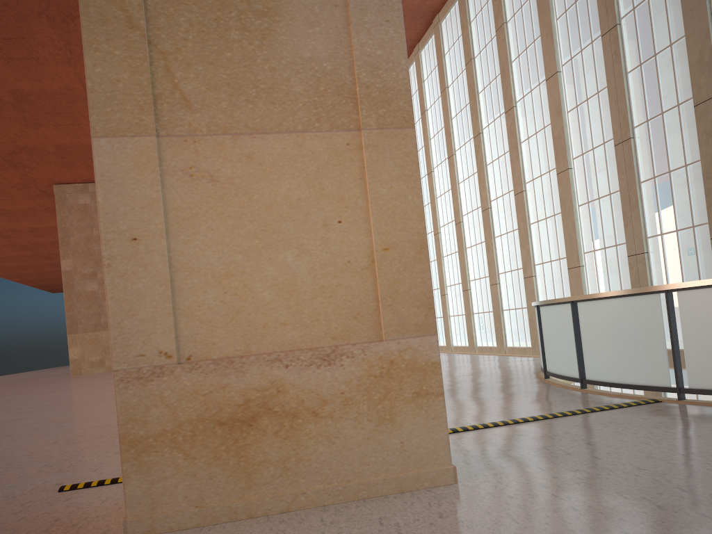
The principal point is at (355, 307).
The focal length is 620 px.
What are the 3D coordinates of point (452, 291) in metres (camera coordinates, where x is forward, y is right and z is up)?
(33.79, 5.33, 0.86)

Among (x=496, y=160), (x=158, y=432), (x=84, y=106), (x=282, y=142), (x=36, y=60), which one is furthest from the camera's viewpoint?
(x=84, y=106)

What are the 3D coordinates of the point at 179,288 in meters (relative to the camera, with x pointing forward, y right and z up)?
(5.56, -1.59, 0.17)

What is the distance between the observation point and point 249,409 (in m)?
5.61

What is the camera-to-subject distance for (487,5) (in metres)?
26.9

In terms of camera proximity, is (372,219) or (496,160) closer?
(372,219)

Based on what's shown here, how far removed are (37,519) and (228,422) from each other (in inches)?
97.7

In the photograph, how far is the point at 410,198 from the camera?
19.9 feet

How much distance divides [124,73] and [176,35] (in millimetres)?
611

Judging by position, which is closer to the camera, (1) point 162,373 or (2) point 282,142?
(1) point 162,373

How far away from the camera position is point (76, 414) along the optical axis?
56.7ft

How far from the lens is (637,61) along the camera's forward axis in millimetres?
18172

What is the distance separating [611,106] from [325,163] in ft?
54.1

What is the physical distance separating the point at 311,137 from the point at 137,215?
1.77 metres

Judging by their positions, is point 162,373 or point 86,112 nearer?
point 162,373

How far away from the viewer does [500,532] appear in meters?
4.53

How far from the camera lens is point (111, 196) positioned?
5.45 meters

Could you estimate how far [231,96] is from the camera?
5763 mm

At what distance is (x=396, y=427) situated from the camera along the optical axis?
5.91 metres

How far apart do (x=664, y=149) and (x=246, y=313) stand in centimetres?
1596

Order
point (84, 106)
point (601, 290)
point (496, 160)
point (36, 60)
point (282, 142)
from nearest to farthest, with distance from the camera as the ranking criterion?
1. point (282, 142)
2. point (601, 290)
3. point (496, 160)
4. point (36, 60)
5. point (84, 106)

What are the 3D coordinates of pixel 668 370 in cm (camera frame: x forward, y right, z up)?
(937, 476, -97)

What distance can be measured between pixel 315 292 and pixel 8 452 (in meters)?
8.58
